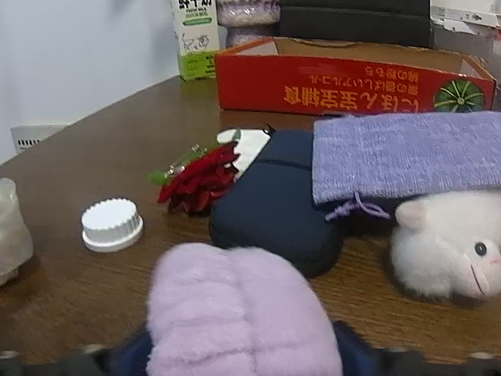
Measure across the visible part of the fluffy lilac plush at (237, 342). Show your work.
Real size ≈ 5.0 cm
Edges: (152, 338), (337, 348)
Size in the image = √((337 − 152)² + (348 − 338)²) = 185 px
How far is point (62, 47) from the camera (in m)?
0.913
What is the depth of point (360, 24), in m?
0.555
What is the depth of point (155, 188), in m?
0.307
